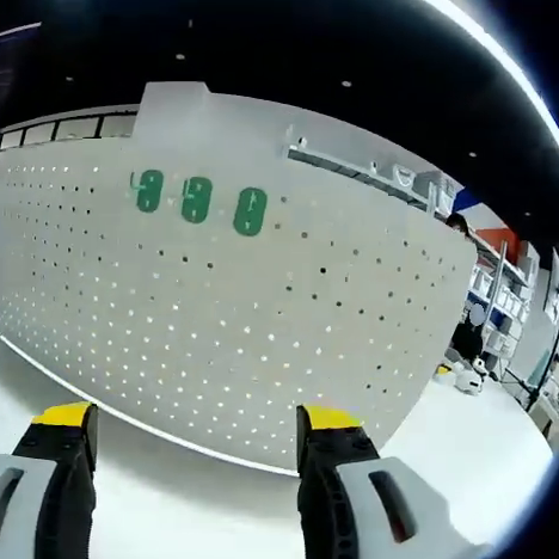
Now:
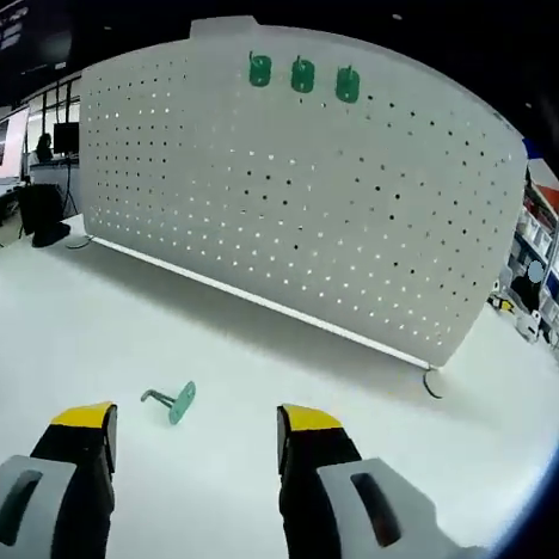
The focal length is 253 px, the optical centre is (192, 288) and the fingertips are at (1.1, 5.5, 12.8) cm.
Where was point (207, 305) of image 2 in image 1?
[109, 437]
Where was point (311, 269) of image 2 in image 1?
[219, 402]
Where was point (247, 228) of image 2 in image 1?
[151, 357]
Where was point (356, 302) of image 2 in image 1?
[269, 432]
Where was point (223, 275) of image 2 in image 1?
[128, 403]
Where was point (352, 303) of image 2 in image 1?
[266, 433]
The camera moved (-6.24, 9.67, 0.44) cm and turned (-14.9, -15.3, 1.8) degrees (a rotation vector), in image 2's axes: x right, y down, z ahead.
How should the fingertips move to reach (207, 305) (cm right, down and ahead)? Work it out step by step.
Same point in image 1: (109, 437)
Lens distortion: too large to triangulate
Estimated depth ≈ 35.0 cm
Right of the camera = (x − centre x) × depth / focal length = (207 − 192) × 35.0 / 253 = 2.1 cm
Down from the camera = (y − centre y) × depth / focal length = (305 − 288) × 35.0 / 253 = 2.4 cm
From the fingertips = (right, down, depth) − fingertips = (2.1, 2.4, 35.0) − (1.1, 5.5, 12.8) = (1.0, -3.1, 22.2) cm
If I closed now, would that point be between the fingertips? no
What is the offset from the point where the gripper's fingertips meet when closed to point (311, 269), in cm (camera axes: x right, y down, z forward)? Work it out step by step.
Same point in image 1: (219, 402)
Lens distortion: too large to triangulate
Estimated depth ≈ 29.4 cm
Right of the camera ≈ 14.9 cm
Down from the camera ≈ -2.5 cm
From the fingertips = (right, down, depth) − fingertips = (14.9, -2.5, 29.4) − (1.1, 5.5, 12.8) = (13.8, -8.0, 16.6) cm
If I closed now, would that point be between the fingertips? no
